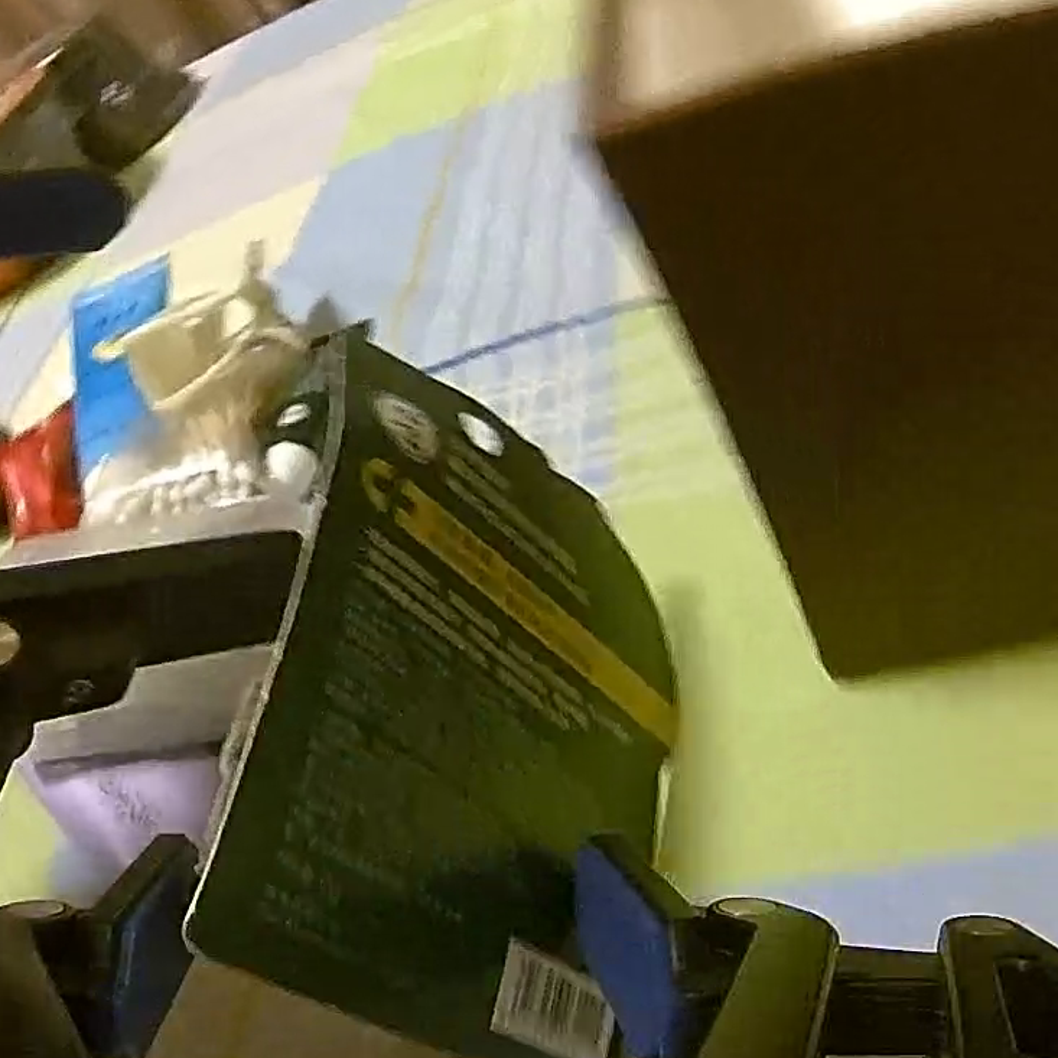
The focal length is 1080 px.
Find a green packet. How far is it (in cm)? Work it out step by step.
Pixel: (468, 686)
Edges: (395, 1029), (500, 420)
Span in the image = sqrt((500 - 395)**2 + (1029 - 420)**2) = 618 px
True span ~ 8.4 cm
Depth = focal length * true span / span in the image = 1080 * 8.4 / 618 = 14.7 cm
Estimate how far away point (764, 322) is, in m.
0.122
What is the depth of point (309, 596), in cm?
12.8
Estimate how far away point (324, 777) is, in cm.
12.3
